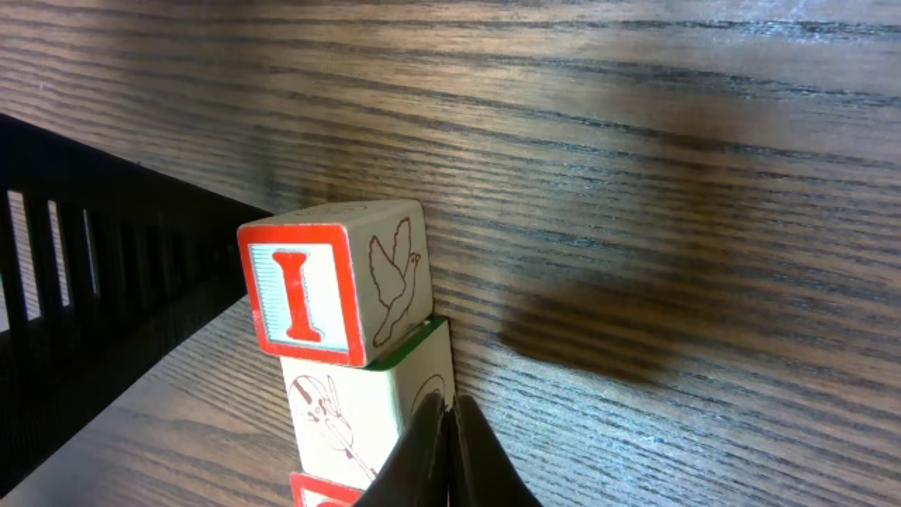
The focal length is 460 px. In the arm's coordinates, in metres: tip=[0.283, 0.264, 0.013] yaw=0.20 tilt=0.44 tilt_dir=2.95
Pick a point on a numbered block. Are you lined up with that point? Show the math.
Numbered block: at (355, 403)
Spot straight below the gripper: (483, 367)
Offset right in the image ≈ -0.019 m
Offset up in the image ≈ 0.003 m
Image right, in the arm's axes = (cos(yaw), sin(yaw)) = (cos(0.20), sin(0.20)) = (0.980, 0.199)
Image up, in the arm's axes = (-sin(yaw), cos(yaw)) = (-0.199, 0.980)
Move = offset right × image right + offset up × image up = -0.019 × (0.980, 0.199) + 0.003 × (-0.199, 0.980) = (-0.019, -0.001) m
Target = tip + move = (0.283, 0.264) + (-0.019, -0.001) = (0.264, 0.263) m
Distance to move = √((-0.019)² + (-0.001)²) = 0.019 m
Lined up (within 0.02 m)? 0.019 < 0.02, so yes
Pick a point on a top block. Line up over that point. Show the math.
Top block: at (332, 255)
Spot straight below the gripper: (483, 367)
Offset right in the image ≈ -0.021 m
Offset up in the image ≈ 0.035 m
Image right, in the arm's axes = (cos(yaw), sin(yaw)) = (cos(0.20), sin(0.20)) = (0.980, 0.199)
Image up, in the arm's axes = (-sin(yaw), cos(yaw)) = (-0.199, 0.980)
Move = offset right × image right + offset up × image up = -0.021 × (0.980, 0.199) + 0.035 × (-0.199, 0.980) = (-0.028, 0.030) m
Target = tip + move = (0.283, 0.264) + (-0.028, 0.030) = (0.255, 0.294) m
Distance to move = √((-0.028)² + 0.030²) = 0.041 m
Lined up to begin with (within 0.02 m)? 0.041 ≥ 0.02, so no
